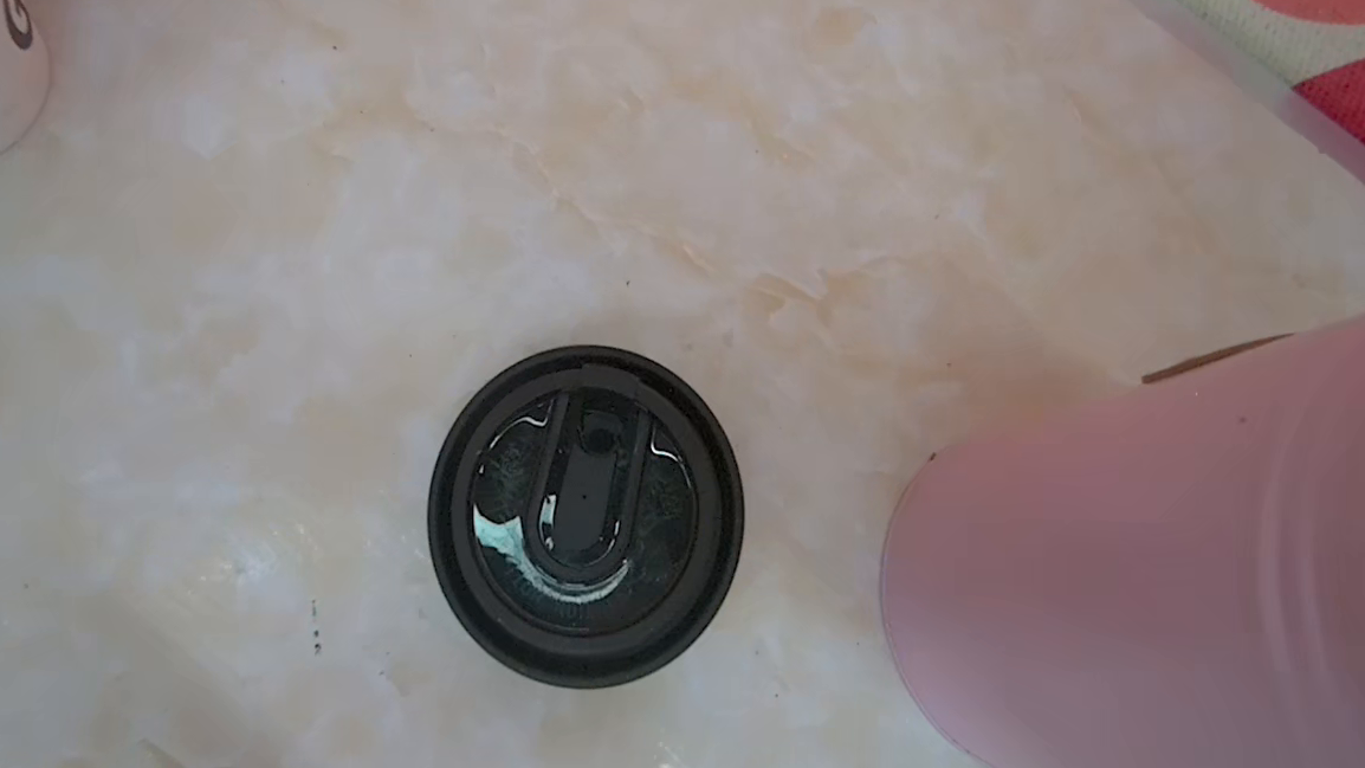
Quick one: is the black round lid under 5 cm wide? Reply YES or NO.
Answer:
NO
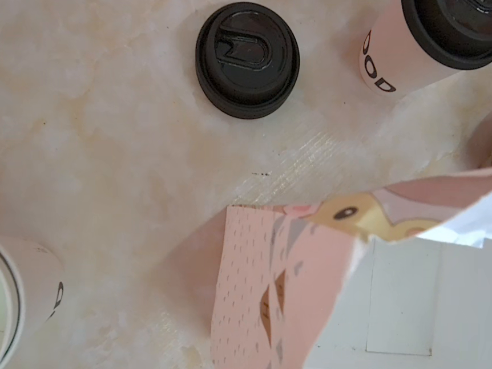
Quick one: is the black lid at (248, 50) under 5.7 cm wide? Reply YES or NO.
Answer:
NO
